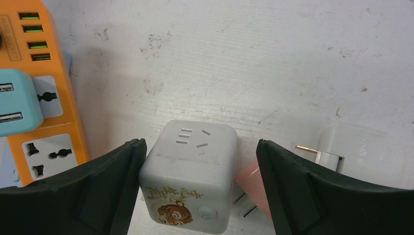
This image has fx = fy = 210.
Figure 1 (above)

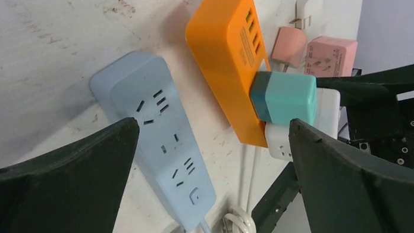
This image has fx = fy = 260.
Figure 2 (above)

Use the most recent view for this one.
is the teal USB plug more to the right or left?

Right

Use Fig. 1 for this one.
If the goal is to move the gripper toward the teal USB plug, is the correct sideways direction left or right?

Left

